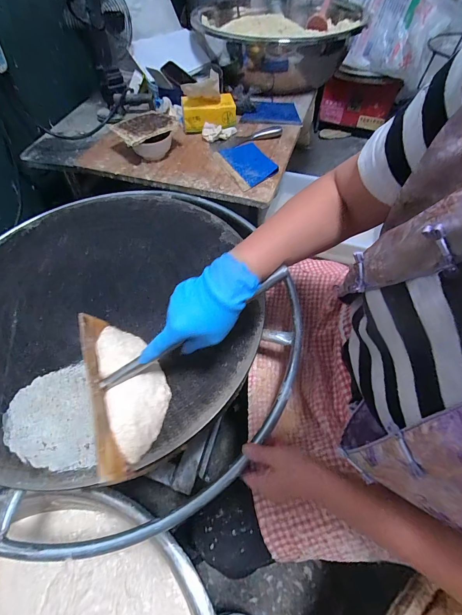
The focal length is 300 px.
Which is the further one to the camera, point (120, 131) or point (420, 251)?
point (120, 131)

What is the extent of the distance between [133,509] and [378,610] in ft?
2.189

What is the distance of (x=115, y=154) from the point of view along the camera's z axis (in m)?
0.855

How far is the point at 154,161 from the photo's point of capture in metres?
0.812

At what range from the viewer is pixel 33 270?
22.34 inches

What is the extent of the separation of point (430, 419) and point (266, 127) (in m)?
0.922

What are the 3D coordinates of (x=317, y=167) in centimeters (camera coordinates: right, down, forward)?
(57.2, -92.9, 195.2)

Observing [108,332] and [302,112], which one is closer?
[108,332]

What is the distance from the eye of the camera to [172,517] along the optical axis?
0.398 metres

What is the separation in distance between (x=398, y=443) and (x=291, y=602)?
30.34 inches

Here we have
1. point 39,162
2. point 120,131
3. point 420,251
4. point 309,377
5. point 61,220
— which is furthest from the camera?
point 39,162

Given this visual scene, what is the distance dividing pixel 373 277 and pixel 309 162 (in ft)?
6.359

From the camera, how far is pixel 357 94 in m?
1.621

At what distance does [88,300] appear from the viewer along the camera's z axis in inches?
21.11

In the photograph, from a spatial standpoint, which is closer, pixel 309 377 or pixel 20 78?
pixel 309 377

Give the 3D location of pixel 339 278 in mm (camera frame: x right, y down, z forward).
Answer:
(220, -60, 612)

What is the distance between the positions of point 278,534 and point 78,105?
4.572 feet

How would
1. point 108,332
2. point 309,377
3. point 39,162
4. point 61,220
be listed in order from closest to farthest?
1. point 108,332
2. point 309,377
3. point 61,220
4. point 39,162

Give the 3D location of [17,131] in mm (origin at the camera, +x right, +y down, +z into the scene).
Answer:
(-780, -642, 1049)

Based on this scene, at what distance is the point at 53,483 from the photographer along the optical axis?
1.244 feet

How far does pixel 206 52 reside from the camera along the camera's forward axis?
3.398 ft

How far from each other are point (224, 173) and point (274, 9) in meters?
0.892

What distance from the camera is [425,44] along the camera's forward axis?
1.276m
